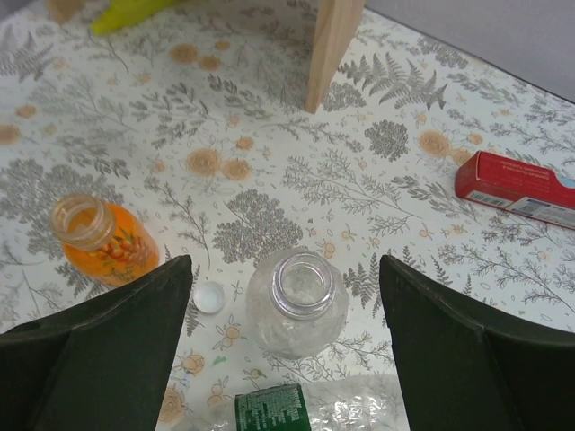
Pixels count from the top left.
**Question:** Of the red box at (519,188) and the white cap at (208,292), which would the gripper's fingertips have to travel a shorter distance to reach?
**Answer:** white cap

**Question:** In this view, are the fingertips located to the right of the bottle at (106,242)? Yes or no?
**Answer:** yes

